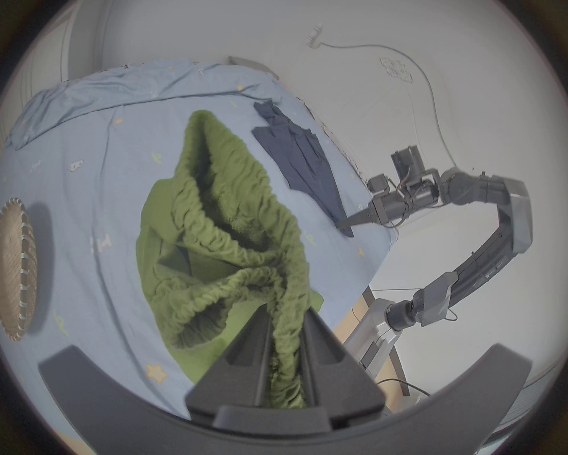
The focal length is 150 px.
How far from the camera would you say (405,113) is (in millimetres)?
499

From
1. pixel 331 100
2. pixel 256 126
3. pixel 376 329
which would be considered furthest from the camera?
pixel 331 100

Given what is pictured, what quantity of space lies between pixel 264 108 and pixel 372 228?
0.717m

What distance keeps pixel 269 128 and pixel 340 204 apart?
403mm

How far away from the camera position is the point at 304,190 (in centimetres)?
47.3

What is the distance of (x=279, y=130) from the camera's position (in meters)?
0.543

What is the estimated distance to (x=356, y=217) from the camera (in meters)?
0.254

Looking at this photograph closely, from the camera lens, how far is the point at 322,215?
1.570 ft

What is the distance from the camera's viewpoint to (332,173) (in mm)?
615

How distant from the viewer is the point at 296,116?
2.368 ft

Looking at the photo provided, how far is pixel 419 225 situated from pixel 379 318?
1.810 feet

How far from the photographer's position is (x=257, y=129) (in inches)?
19.80

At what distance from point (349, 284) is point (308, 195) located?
0.994 ft

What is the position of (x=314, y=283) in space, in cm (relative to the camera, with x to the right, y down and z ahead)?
(7.8, 13.8, 36.4)

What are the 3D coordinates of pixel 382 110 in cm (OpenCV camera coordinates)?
(50.3, -59.8, 57.7)

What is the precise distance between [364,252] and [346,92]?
891mm

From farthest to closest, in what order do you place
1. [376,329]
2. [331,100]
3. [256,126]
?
1. [331,100]
2. [256,126]
3. [376,329]

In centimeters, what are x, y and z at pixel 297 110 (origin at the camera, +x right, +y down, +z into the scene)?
(8.1, -69.4, 76.8)

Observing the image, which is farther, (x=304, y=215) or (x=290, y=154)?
(x=290, y=154)

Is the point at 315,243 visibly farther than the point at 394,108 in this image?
No

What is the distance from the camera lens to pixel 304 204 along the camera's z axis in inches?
18.07

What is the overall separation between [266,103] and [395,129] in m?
0.652

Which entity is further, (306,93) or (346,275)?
(306,93)
